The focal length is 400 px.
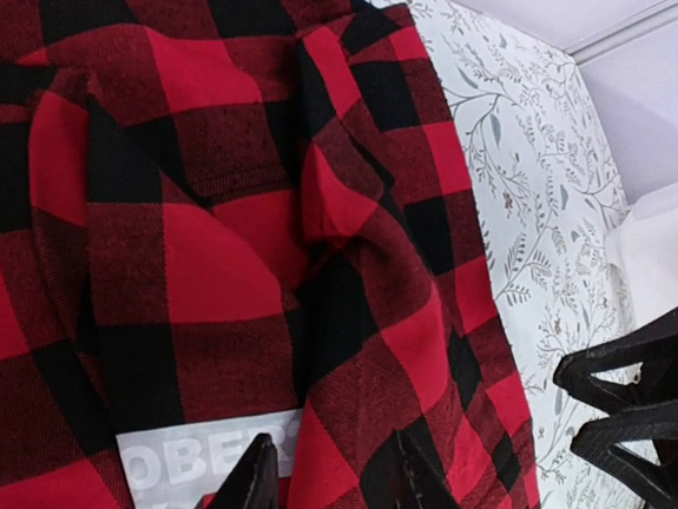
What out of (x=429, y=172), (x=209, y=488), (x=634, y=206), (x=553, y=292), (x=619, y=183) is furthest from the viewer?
(x=619, y=183)

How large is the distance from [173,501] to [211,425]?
31 mm

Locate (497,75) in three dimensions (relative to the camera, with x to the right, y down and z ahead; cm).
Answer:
(14.1, -15.8, 31.5)

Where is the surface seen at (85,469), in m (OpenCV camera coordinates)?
(-0.078, 0.067, 0.095)

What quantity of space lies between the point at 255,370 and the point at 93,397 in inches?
2.09

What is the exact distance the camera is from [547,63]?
41.8cm

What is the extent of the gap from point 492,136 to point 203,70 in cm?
22.6

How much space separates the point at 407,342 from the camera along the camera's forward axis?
0.474 ft

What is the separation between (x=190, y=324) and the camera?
113 mm

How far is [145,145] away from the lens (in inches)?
5.02

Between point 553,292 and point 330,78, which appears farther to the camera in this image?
point 553,292

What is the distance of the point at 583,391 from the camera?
151mm

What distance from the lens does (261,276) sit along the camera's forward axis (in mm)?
125

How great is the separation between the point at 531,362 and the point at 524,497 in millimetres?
97

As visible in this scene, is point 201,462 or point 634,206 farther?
point 634,206

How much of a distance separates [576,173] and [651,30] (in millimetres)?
357

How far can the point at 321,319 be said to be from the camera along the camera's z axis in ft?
0.450

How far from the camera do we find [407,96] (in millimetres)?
192

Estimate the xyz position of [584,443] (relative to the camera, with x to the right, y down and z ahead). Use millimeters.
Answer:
(89, 69, 116)

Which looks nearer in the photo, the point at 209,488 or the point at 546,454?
the point at 209,488

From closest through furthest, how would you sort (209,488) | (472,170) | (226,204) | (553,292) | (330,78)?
(209,488), (226,204), (330,78), (472,170), (553,292)

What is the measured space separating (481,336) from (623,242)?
299 millimetres

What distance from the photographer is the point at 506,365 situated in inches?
8.51
